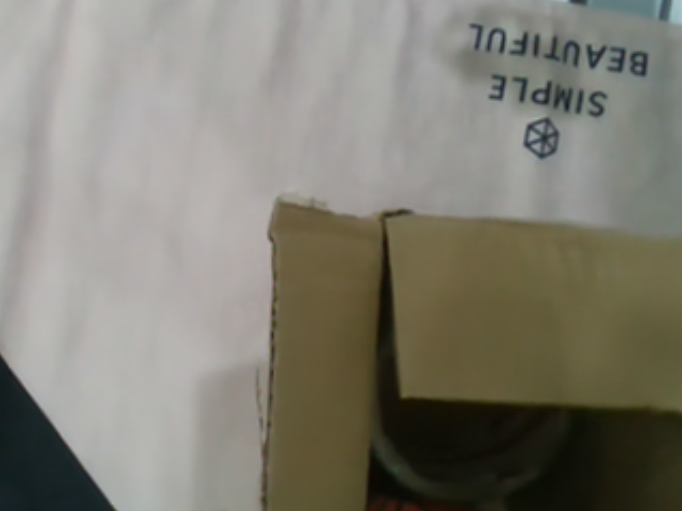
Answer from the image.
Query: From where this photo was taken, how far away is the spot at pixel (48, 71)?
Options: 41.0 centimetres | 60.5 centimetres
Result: 41.0 centimetres
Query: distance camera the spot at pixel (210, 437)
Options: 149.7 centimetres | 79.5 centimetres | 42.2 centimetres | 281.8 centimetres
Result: 42.2 centimetres
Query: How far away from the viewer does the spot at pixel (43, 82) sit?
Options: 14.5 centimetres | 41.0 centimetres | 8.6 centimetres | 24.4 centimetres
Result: 41.0 centimetres
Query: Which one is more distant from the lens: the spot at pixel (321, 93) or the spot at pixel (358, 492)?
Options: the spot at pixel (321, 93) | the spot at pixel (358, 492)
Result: the spot at pixel (321, 93)
